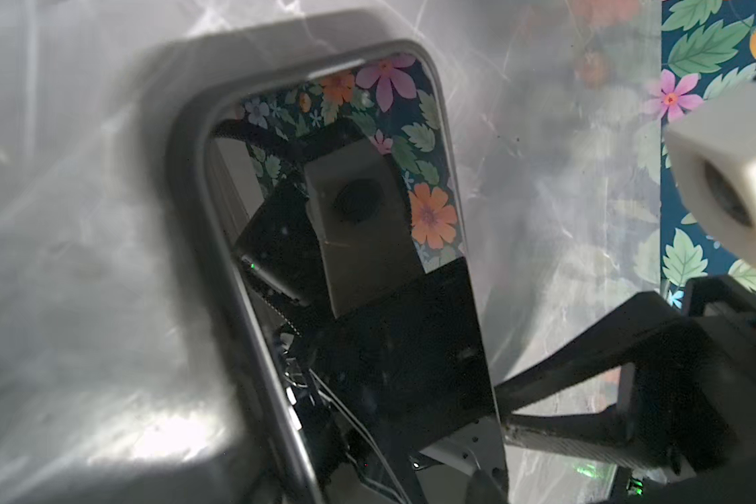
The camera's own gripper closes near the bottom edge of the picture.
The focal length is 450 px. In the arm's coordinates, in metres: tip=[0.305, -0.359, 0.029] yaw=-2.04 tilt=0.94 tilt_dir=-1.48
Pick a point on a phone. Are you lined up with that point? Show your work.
Phone: at (323, 365)
Going straight down, the gripper lands at: (343, 486)
Error right in the image ≈ -0.007 m
Error up in the image ≈ 0.028 m
Image right, in the arm's axes = (cos(yaw), sin(yaw)) = (cos(-2.04), sin(-2.04)) = (-0.452, -0.892)
Image up, in the arm's axes = (-sin(yaw), cos(yaw)) = (0.892, -0.452)
Move = error right × image right + error up × image up = -0.007 × (-0.452, -0.892) + 0.028 × (0.892, -0.452) = (0.028, -0.006) m
New position = tip + move = (0.305, -0.359) + (0.028, -0.006) = (0.333, -0.365) m
Distance to move = √(0.028² + (-0.006)²) = 0.029 m
Lined up (within 0.02 m)? 0.029 ≥ 0.02, so no
